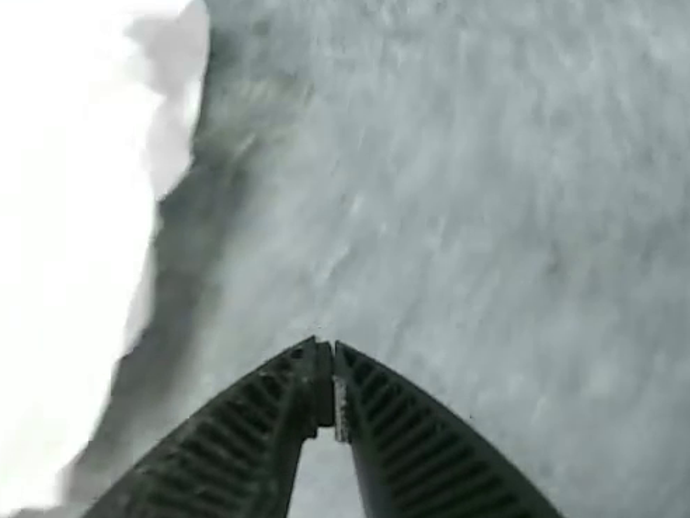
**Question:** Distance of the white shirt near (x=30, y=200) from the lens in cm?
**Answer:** Close to 19 centimetres.

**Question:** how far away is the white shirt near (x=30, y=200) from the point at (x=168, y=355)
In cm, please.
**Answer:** It's about 6 centimetres.

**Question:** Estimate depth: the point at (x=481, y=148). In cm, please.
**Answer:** Depth: 18 centimetres.

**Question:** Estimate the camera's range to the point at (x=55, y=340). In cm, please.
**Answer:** 20 centimetres from the camera.

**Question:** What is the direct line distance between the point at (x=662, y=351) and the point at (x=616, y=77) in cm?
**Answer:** Straight line: 8 centimetres.

